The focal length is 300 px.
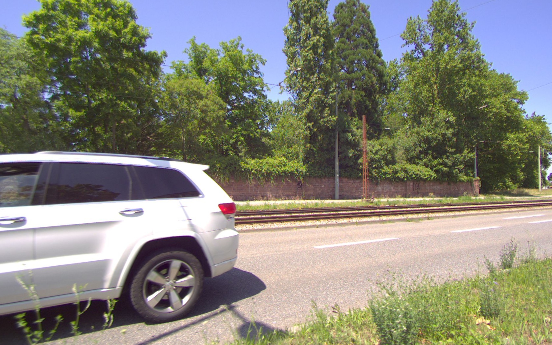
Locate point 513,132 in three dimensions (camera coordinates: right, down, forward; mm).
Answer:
(32824, -5343, 42514)

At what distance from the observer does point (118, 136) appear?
22198mm

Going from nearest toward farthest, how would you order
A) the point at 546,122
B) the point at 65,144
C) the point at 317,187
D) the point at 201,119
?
the point at 65,144
the point at 201,119
the point at 317,187
the point at 546,122

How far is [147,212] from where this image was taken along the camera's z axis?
3.18m

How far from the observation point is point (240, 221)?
3.72m

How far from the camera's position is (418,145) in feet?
127

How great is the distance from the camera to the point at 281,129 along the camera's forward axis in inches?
3144

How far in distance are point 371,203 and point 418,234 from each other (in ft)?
48.2

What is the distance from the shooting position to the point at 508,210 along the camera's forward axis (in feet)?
64.5

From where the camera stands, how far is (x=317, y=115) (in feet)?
85.7

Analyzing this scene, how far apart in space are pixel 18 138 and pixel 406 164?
34.7m

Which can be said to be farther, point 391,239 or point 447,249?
point 391,239

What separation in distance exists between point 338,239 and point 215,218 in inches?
231

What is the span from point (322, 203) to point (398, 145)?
2085cm

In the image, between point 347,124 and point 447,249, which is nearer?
point 447,249

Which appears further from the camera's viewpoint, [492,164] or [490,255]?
[492,164]

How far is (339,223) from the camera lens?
12.2m

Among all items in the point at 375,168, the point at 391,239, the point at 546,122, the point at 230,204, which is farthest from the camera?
the point at 546,122

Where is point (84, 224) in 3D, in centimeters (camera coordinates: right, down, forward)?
(-184, 48, 287)

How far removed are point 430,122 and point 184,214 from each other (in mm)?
40498

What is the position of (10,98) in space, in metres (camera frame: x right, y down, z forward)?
(-15.75, -4.21, 17.90)

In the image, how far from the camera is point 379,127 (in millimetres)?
42099

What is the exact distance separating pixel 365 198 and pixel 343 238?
1646 cm
